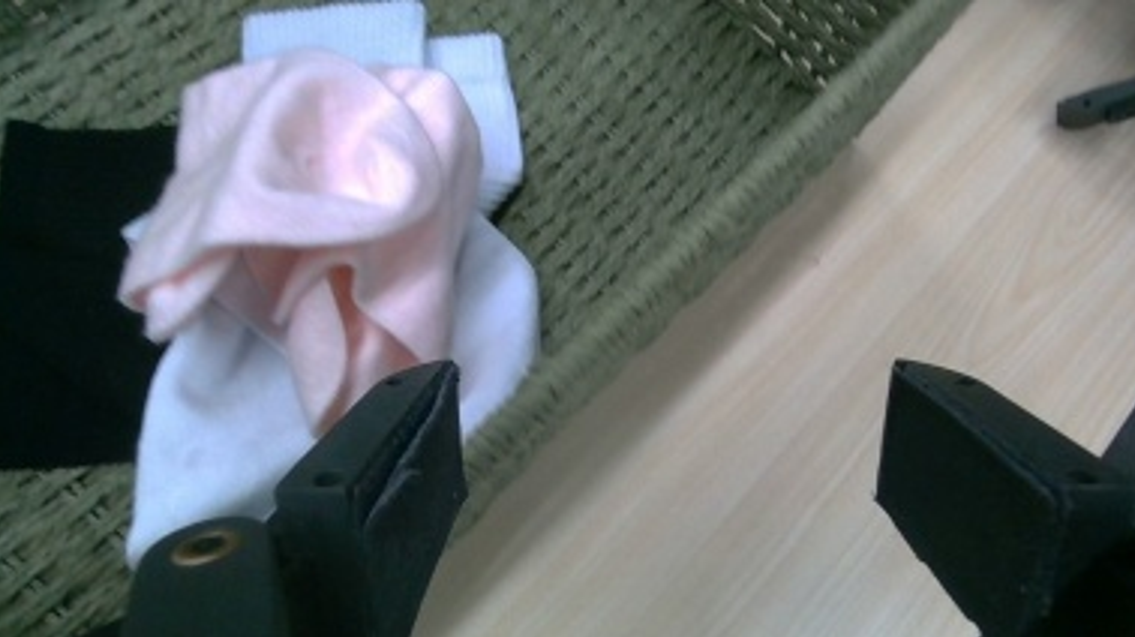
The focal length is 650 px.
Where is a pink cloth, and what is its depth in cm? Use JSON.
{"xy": [310, 217], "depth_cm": 15.9}
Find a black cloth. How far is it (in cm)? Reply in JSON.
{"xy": [64, 353], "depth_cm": 20.6}
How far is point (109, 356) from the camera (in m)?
0.209
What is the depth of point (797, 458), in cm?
26.3
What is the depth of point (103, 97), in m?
0.242
